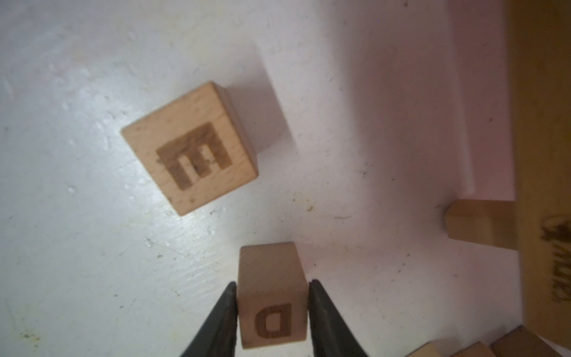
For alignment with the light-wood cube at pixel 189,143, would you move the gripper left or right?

left

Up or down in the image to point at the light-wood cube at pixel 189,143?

up

